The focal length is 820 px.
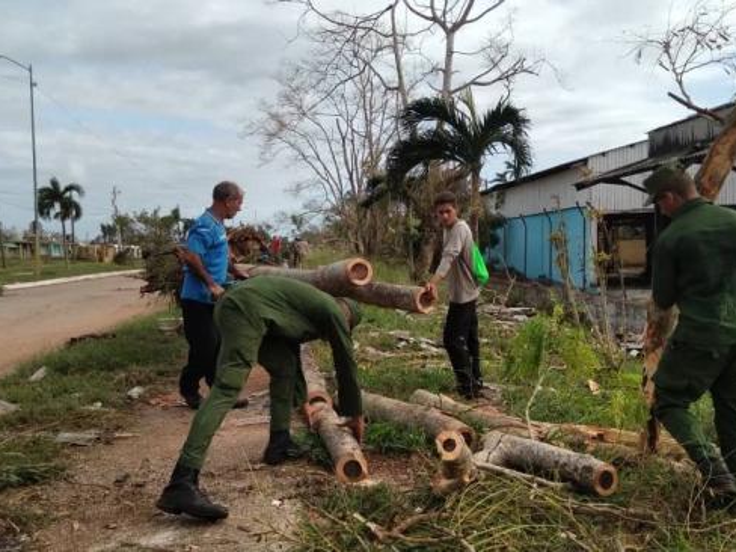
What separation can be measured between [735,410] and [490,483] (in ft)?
4.18

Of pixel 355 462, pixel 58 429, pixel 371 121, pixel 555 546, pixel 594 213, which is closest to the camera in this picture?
pixel 555 546

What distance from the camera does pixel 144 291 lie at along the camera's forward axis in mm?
11192

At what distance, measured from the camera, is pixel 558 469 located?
14.0 feet

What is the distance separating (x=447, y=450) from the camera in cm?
378

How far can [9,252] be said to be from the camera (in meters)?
55.8

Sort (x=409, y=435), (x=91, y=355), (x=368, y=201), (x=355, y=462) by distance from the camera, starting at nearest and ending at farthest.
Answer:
(x=355, y=462) → (x=409, y=435) → (x=91, y=355) → (x=368, y=201)

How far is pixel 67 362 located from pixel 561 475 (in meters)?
6.35

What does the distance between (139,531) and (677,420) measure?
2660 millimetres

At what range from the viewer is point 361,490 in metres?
4.18

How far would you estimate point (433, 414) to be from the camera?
5295 millimetres

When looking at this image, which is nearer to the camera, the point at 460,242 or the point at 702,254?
the point at 702,254

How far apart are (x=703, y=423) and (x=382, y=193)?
1273cm

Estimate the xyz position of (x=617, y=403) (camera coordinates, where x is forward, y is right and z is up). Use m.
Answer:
(5.77, 1.75, -0.90)

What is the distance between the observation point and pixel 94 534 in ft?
12.9

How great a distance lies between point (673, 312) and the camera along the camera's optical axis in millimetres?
4819

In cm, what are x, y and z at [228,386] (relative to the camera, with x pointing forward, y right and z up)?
(409, -70, -55)

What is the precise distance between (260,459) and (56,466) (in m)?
1.22

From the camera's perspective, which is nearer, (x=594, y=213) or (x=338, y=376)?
(x=338, y=376)

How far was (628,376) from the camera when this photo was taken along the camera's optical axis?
684 centimetres

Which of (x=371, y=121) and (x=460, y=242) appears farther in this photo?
(x=371, y=121)

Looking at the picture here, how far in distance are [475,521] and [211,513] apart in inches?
48.2

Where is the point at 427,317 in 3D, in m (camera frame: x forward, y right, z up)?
(13.47, 0.98, -0.68)
